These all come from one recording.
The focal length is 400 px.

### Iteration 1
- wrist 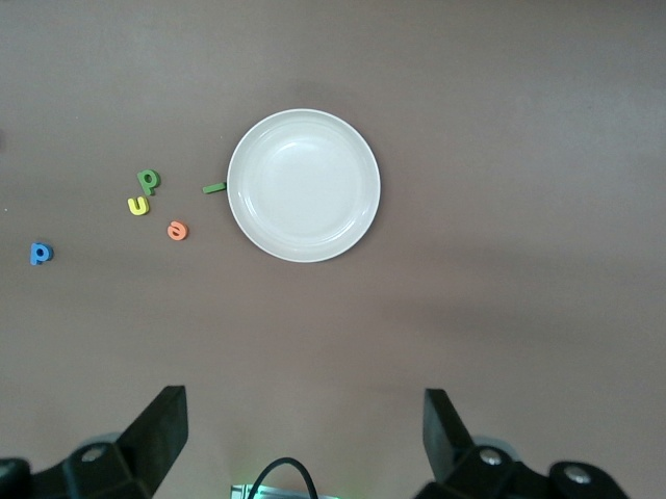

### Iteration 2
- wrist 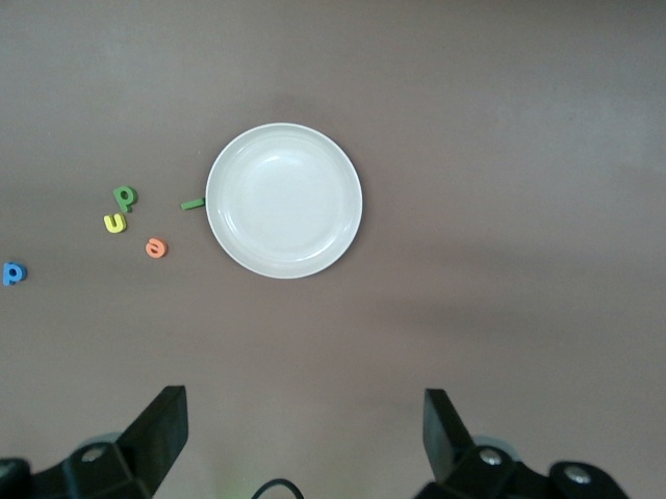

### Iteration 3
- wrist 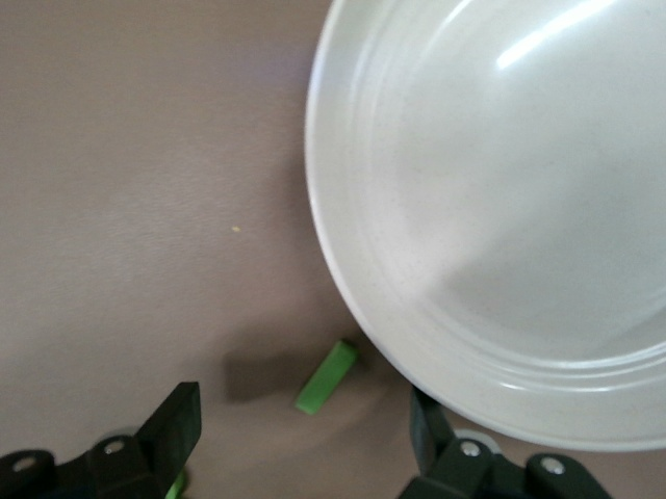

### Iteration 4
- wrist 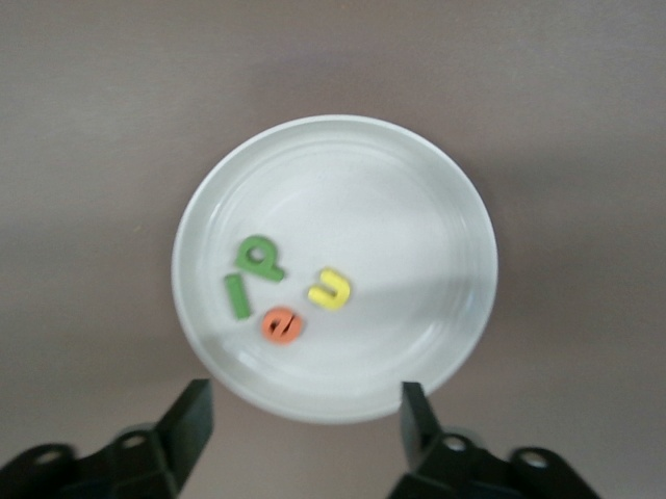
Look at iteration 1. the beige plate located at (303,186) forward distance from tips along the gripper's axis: 39 cm
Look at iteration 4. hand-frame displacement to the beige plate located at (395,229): 5 cm to the right, 6 cm up, 10 cm forward
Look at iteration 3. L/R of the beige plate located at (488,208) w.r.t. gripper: right
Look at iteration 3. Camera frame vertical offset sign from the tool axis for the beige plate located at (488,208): up
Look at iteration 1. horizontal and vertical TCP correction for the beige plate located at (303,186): 3 cm to the left, 10 cm up
